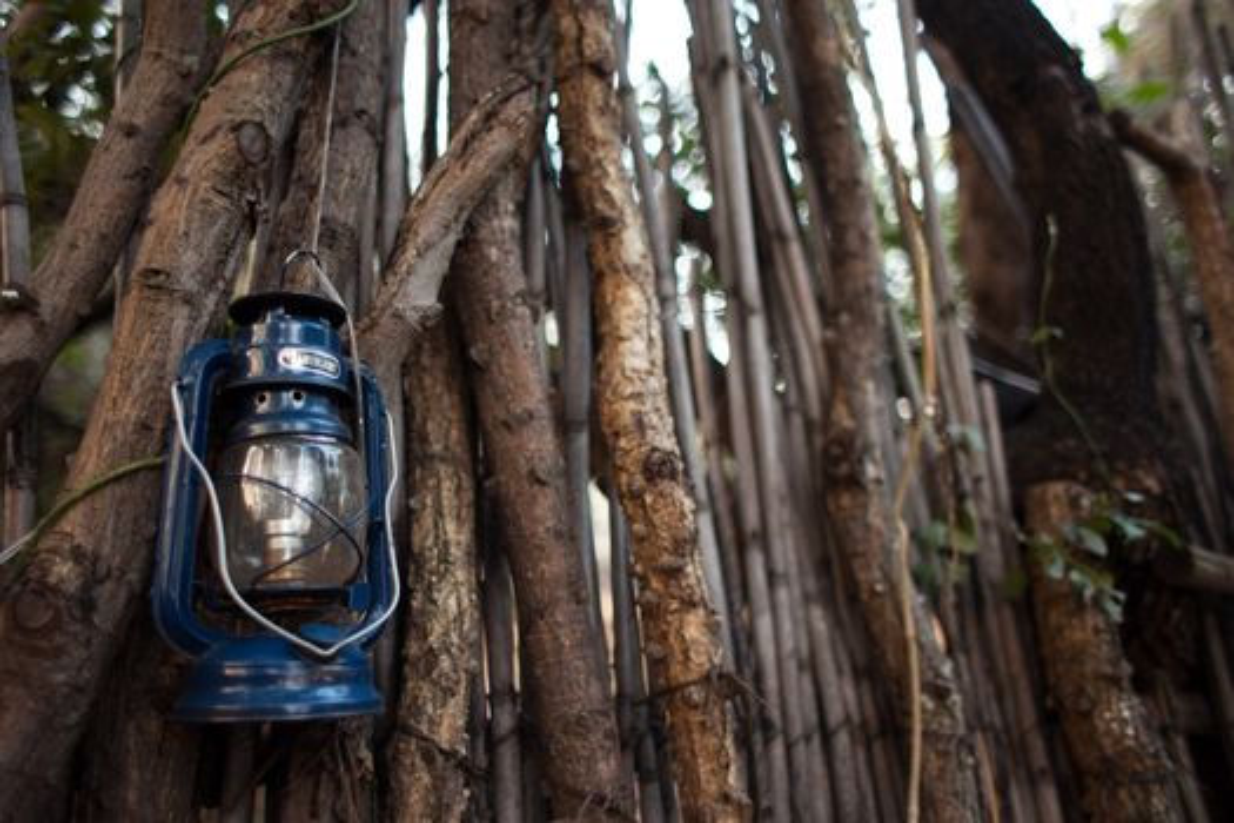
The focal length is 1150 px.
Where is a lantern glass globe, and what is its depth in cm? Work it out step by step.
Location: (292, 513)
Endpoints: (278, 436), (306, 591)
Apparent size = sqrt((306 - 278)^2 + (591 - 436)^2) = 158 px
True size ≈ 8.8 cm
Distance = focal length * true size / apparent size = 1150 * 8.8 / 158 = 64.1 cm
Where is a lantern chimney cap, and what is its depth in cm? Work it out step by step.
Location: (287, 304)
Endpoints: (231, 306), (346, 311)
Apparent size = sqrt((346 - 231)^2 + (311 - 306)^2) = 115 px
True size ≈ 6.7 cm
Distance = focal length * true size / apparent size = 1150 * 6.7 / 115 = 67.0 cm
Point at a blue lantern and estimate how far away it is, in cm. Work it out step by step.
Location: (276, 518)
Endpoints: (271, 716), (280, 292)
Apparent size = sqrt((280 - 271)^2 + (716 - 292)^2) = 424 px
True size ≈ 23.6 cm
Distance = focal length * true size / apparent size = 1150 * 23.6 / 424 = 64.0 cm
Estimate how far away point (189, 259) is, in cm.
71.5
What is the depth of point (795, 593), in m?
0.97
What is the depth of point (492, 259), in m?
0.88
